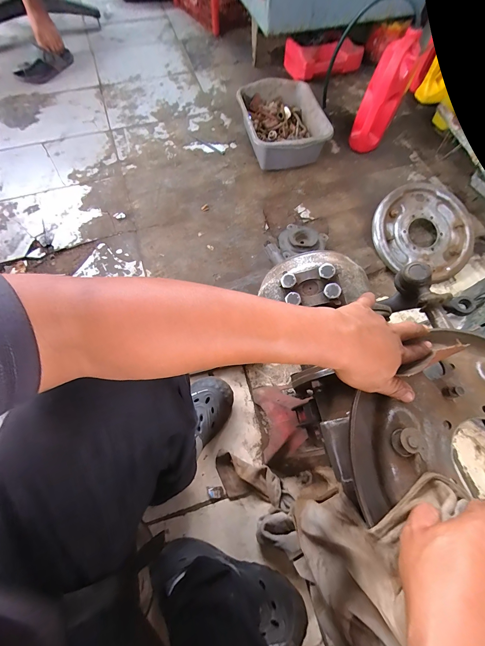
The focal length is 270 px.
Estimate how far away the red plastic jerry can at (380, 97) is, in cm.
80.0
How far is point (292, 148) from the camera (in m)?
0.79
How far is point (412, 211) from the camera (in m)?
0.80
